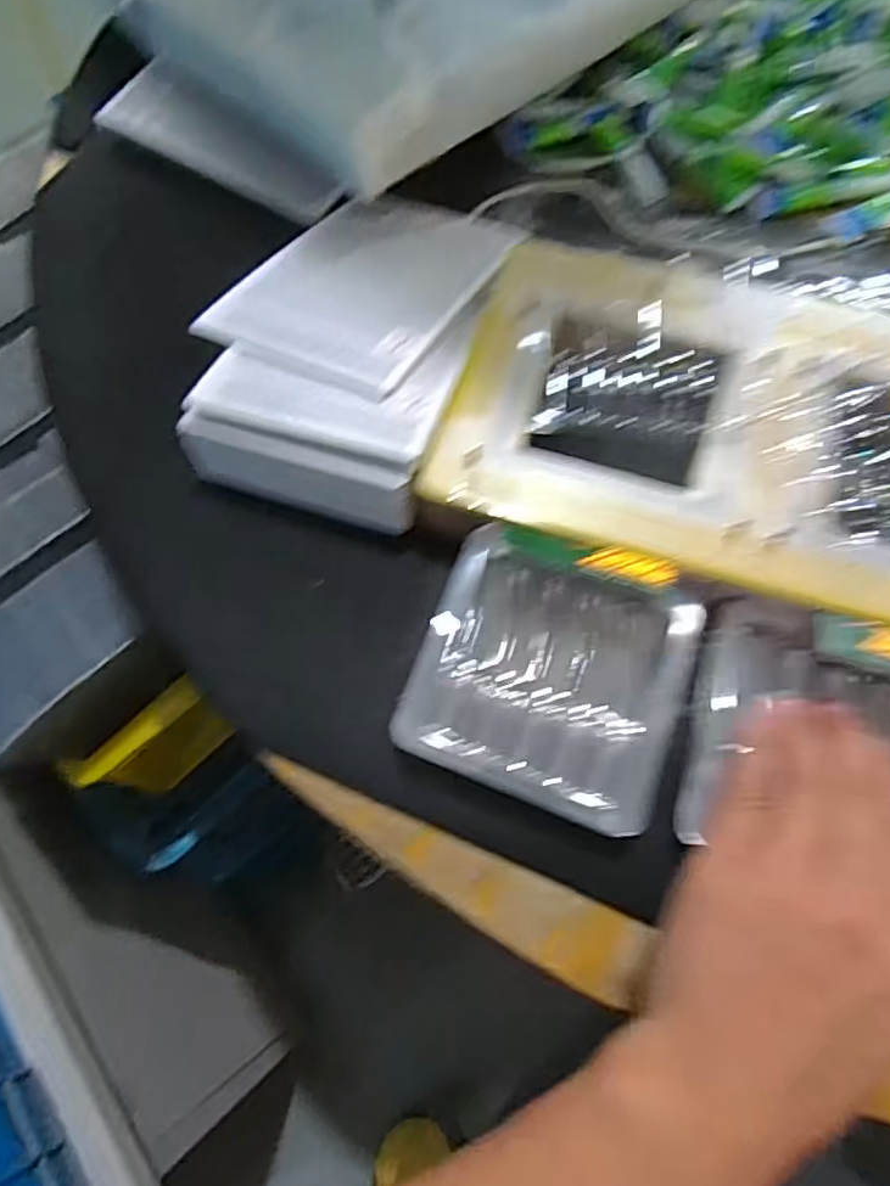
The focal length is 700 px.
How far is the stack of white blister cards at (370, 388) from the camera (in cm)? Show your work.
Edge pixels: (390, 199), (274, 502)
Real size ~ 17.4 cm
Size in the image = sqrt((390 - 274)**2 + (502 - 199)**2) = 324 px
Distance from the camera = focal length * real size / size in the image = 700 * 17.4 / 324 = 37.6 cm
